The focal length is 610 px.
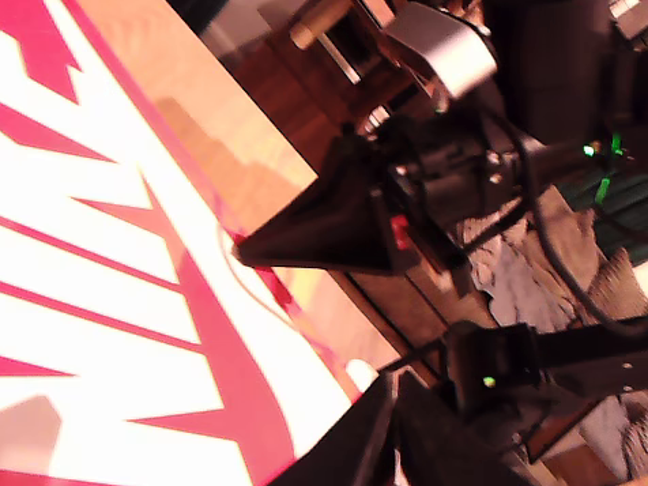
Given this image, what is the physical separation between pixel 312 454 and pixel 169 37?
0.593 m

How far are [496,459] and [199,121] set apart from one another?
53.3 centimetres

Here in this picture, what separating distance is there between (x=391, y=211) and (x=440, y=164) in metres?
0.035

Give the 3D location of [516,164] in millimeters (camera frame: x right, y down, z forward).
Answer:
(102, -42, 319)

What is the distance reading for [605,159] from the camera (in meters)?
0.327

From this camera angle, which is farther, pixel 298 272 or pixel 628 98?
pixel 298 272

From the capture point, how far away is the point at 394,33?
0.307m

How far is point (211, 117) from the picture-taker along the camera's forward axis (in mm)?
603

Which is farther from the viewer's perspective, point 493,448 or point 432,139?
point 493,448

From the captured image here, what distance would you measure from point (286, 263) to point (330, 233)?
0.103 ft

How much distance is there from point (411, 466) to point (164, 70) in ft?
1.781

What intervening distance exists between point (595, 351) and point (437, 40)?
0.294 metres

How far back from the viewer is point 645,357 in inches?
17.57

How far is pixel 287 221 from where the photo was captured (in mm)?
333

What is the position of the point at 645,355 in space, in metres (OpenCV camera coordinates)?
(0.243, 0.086, 0.446)

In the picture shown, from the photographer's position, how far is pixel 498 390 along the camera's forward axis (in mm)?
474

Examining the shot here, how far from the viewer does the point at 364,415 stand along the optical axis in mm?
107

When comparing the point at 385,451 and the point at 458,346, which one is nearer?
the point at 385,451

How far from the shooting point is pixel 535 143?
320 millimetres

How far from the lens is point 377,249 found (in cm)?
32.7

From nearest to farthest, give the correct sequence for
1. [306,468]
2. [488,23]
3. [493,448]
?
[306,468] < [488,23] < [493,448]

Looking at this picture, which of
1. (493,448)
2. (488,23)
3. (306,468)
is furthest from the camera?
(493,448)

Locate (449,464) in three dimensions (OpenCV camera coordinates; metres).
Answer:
(0.018, 0.033, 0.088)
